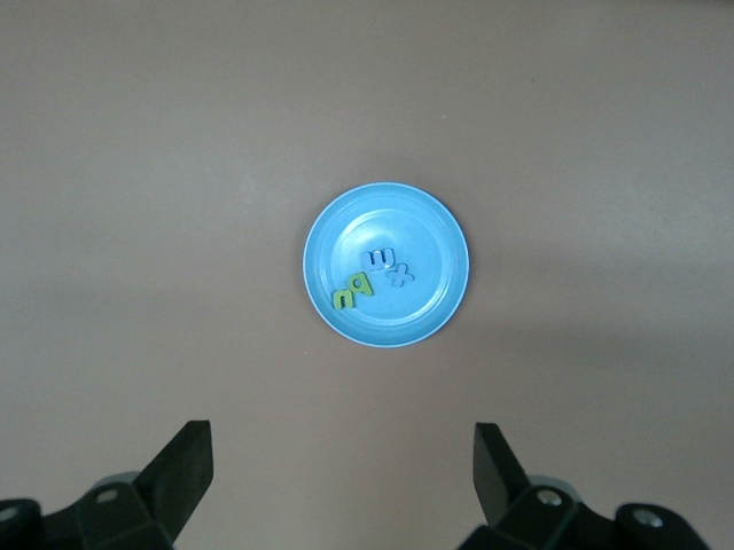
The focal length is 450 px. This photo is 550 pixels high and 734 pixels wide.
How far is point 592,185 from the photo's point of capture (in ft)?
1.73

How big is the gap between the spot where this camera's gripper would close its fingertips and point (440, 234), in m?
0.41

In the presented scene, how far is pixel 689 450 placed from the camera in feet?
1.82

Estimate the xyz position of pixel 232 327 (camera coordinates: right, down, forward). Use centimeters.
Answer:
(-18.3, 6.3, 58.8)

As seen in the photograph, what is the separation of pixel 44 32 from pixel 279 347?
50.1 cm

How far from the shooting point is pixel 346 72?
535 mm

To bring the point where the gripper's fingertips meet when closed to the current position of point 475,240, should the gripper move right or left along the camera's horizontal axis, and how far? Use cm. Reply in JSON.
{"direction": "right", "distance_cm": 13.9}

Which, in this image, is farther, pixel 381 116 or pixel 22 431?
pixel 22 431

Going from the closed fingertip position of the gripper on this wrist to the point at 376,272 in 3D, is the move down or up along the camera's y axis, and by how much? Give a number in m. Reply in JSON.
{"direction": "up", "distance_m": 0.072}

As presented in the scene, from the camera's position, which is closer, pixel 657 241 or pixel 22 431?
pixel 657 241

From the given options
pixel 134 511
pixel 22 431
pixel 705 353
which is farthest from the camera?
pixel 22 431

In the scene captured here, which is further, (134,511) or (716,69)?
(716,69)

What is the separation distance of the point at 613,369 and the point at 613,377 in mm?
10

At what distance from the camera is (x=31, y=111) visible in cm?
57.5

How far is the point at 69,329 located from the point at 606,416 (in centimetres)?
72.4

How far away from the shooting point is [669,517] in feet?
0.31

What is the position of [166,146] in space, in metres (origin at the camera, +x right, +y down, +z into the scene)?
(-0.261, -0.171, 0.565)

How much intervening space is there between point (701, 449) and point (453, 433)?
309 mm

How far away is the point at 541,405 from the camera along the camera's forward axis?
56.5 centimetres

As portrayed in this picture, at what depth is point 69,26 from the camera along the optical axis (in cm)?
55.8

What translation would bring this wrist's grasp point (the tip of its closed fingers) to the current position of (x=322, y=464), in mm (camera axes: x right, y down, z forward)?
(-55, 189, 437)

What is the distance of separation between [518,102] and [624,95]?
120 millimetres

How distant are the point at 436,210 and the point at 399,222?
48 mm

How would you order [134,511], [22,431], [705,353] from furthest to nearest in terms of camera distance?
[22,431], [705,353], [134,511]

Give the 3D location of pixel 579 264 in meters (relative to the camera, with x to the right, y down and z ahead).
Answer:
(0.255, -0.019, 0.539)

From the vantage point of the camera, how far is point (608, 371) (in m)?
0.55

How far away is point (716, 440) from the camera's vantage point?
0.55 metres
